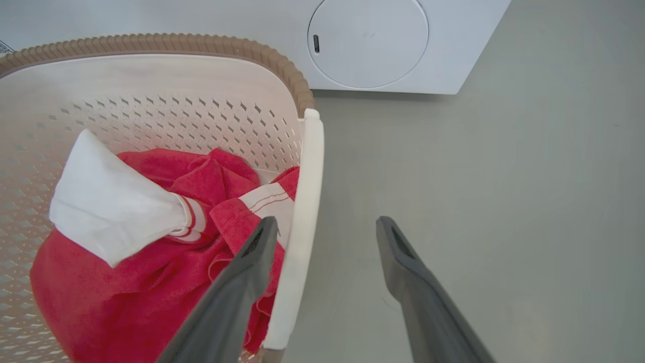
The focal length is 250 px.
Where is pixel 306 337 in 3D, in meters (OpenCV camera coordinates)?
(-0.015, 0.146, 0.231)

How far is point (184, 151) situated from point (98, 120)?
3.03 inches

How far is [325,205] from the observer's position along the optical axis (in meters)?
0.271

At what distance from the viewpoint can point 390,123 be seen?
0.979 feet

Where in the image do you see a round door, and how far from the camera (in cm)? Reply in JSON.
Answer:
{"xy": [368, 42], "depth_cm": 21.8}

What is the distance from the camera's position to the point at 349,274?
24.8cm

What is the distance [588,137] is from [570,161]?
0.149 feet

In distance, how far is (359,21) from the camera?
19.9 cm

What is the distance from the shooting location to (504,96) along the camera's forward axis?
304 mm

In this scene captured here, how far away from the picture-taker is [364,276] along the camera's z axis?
9.69 inches

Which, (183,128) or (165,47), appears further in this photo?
(183,128)

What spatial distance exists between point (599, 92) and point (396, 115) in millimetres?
267

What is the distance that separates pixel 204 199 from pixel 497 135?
1.055 feet

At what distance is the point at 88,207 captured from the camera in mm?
177

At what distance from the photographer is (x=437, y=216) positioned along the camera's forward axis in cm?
26.3

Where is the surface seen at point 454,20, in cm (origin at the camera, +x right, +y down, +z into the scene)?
(10.3, -12.5, 18.9)

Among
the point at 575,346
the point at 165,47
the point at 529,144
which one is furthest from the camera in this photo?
the point at 529,144

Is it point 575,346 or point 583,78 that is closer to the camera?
point 575,346
